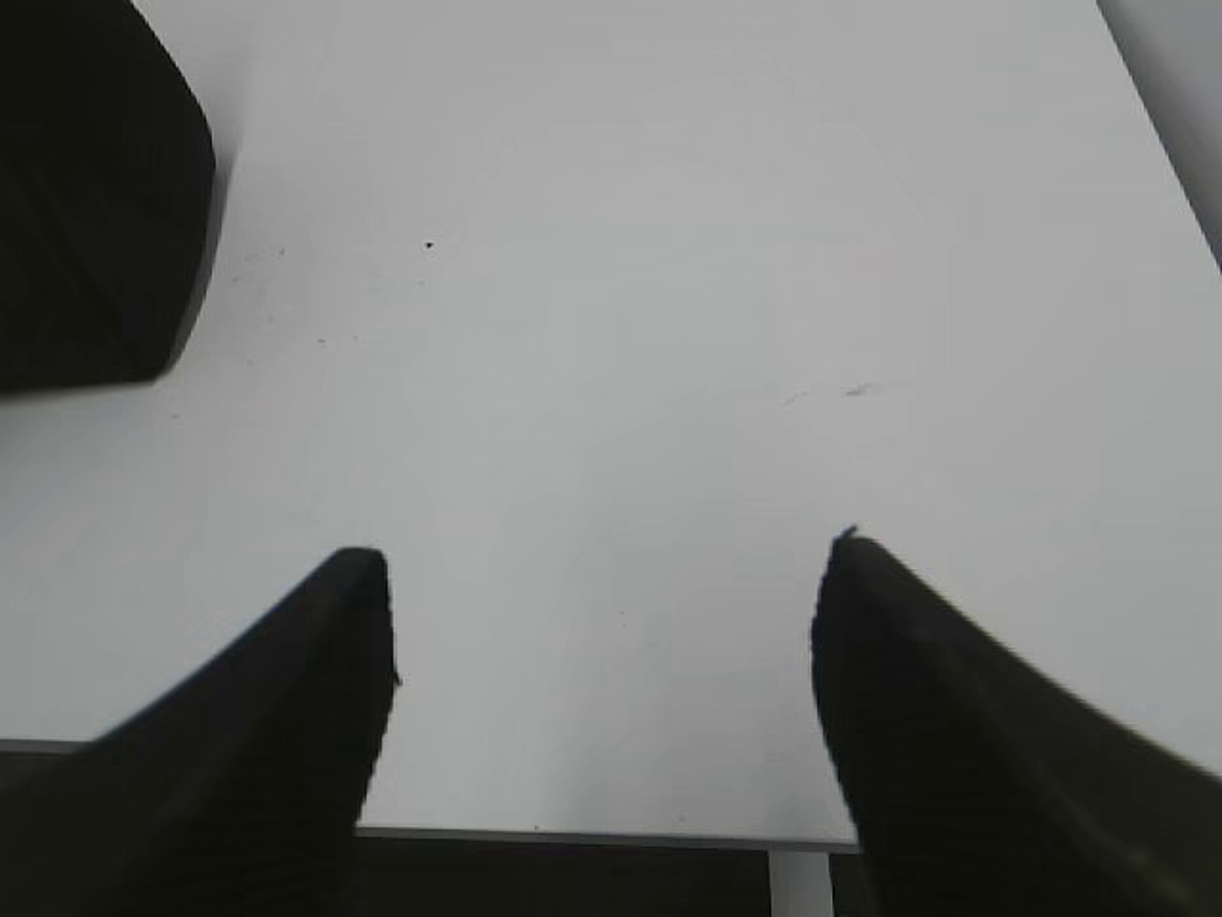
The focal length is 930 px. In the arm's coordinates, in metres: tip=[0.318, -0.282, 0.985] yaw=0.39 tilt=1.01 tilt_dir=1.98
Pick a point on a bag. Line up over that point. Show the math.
Bag: pixel (88, 193)
Going straight down, the gripper lands at: (620, 877)
Gap right in the image ≈ -0.202 m
Gap up in the image ≈ 0.239 m
Image right, in the arm's axes = (cos(yaw), sin(yaw)) = (cos(0.39), sin(0.39)) = (0.925, 0.380)
Image up, in the arm's axes = (-sin(yaw), cos(yaw)) = (-0.380, 0.925)
Move = gap right × image right + gap up × image up = -0.202 × (0.925, 0.380) + 0.239 × (-0.380, 0.925) = (-0.278, 0.144) m
New position = tip + move = (0.318, -0.282) + (-0.278, 0.144) = (0.040, -0.138) m
Distance to move = √((-0.278)² + 0.144²) = 0.313 m
Lined up before the move (within 0.02 m)? 0.313 ≥ 0.02, so no
